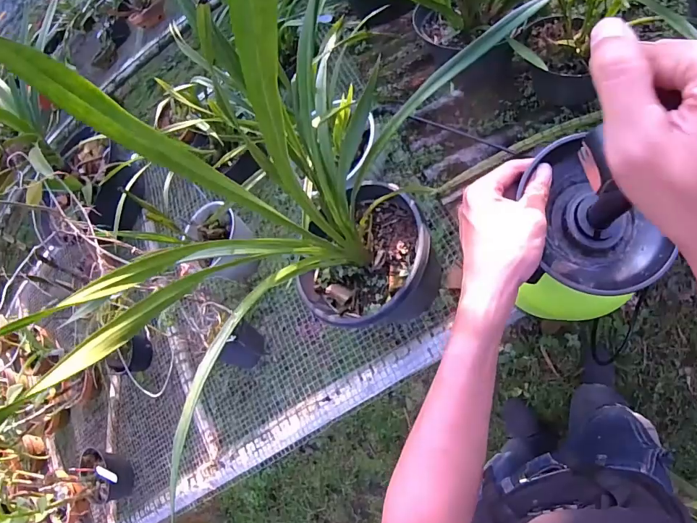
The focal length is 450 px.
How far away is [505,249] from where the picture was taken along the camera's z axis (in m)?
0.319

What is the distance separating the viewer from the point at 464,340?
1.084 ft

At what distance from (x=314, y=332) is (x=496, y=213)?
0.565 m

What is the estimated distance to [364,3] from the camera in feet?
3.161

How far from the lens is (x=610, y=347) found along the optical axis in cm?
115.0

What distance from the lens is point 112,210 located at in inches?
27.64

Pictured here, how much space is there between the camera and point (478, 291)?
0.327 metres

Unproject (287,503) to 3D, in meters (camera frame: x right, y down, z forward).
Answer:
(-0.280, 0.857, 1.471)

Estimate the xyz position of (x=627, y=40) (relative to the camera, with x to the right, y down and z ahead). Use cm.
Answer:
(9.0, -8.5, 12.3)

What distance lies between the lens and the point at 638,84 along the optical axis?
0.390ft

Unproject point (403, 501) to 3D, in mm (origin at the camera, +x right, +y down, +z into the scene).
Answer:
(38, 208, 350)

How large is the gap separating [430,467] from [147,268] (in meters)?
0.267

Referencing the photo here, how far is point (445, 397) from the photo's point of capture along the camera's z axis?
335mm

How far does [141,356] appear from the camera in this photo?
3.158 ft
